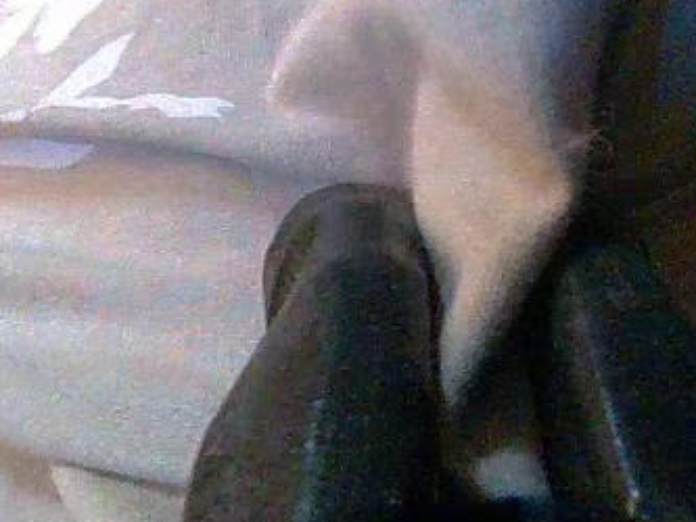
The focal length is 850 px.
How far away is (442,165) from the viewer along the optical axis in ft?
0.26

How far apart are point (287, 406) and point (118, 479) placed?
58 millimetres

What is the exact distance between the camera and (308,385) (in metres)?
0.06

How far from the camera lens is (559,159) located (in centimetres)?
7.3

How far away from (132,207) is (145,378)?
24mm

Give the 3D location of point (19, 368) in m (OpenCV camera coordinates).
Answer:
(-0.045, 0.014, 0.124)

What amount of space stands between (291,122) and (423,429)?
52mm

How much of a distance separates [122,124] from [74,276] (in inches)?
0.86

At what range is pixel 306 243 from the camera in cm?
7.7

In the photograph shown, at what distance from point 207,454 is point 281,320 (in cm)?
1.2

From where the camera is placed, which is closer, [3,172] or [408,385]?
[408,385]

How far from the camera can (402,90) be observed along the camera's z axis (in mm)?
87

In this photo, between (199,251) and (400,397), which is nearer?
(400,397)

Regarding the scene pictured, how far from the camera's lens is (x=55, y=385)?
4.74 inches

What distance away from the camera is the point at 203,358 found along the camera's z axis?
107mm

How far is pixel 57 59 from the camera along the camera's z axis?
0.13 metres

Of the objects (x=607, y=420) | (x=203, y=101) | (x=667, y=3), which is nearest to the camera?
(x=607, y=420)

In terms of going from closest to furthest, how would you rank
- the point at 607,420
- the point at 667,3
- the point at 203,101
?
1. the point at 607,420
2. the point at 667,3
3. the point at 203,101

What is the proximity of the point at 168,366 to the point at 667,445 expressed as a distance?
0.221 feet

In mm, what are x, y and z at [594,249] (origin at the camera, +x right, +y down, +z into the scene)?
(21, -1, 70)

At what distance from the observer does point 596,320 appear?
0.07m

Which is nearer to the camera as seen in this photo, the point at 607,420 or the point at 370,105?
the point at 607,420

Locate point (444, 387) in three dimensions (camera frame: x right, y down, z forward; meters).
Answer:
(0.008, 0.011, 0.072)
